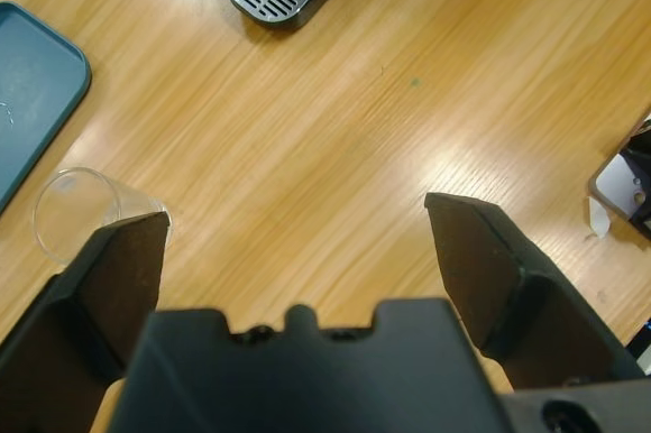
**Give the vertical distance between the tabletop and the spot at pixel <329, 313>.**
about 0 mm

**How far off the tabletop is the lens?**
about 303 mm

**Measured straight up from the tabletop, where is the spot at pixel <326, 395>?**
about 257 mm

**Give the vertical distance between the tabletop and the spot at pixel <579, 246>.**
about 0 mm

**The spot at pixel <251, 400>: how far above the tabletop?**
about 259 mm

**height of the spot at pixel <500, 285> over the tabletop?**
about 217 mm

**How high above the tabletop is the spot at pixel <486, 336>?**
about 210 mm

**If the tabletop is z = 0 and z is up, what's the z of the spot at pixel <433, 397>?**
about 256 mm

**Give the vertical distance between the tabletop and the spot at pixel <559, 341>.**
about 226 mm

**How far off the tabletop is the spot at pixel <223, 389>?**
about 258 mm

